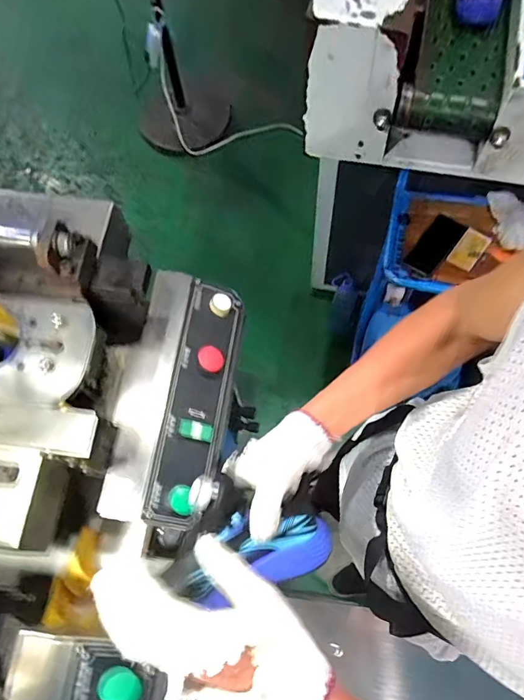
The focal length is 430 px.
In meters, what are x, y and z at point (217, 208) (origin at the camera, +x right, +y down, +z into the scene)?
(-0.190, -0.561, 2.088)

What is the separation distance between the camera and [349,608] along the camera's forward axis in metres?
0.656

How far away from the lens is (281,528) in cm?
40.2

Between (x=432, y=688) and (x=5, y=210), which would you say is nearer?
(x=432, y=688)

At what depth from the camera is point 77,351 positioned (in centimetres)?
62.4

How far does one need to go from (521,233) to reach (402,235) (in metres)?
0.264

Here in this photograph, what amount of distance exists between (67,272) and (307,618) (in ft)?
2.135

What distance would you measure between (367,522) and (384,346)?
9.06 inches

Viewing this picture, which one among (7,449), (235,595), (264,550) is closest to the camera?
(235,595)

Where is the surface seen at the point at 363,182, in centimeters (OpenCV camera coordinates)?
(34.6, -51.2, 159.7)

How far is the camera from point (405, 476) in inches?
18.01

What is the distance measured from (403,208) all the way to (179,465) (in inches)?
33.48

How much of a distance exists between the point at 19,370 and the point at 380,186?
1.351 meters

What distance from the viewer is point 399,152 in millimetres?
876

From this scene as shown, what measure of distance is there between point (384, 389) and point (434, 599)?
0.231 meters

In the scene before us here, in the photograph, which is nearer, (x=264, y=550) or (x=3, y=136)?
(x=264, y=550)

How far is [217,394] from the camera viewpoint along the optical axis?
706mm

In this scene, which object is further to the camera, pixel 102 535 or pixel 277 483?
pixel 102 535

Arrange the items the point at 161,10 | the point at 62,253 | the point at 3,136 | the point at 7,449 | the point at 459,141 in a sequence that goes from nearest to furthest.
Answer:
the point at 7,449 < the point at 62,253 < the point at 459,141 < the point at 161,10 < the point at 3,136

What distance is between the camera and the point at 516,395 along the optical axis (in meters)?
0.260

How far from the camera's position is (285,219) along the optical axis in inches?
85.59

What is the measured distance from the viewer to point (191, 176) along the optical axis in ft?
7.441

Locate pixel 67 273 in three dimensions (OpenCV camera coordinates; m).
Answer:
(-0.256, -0.085, 0.616)
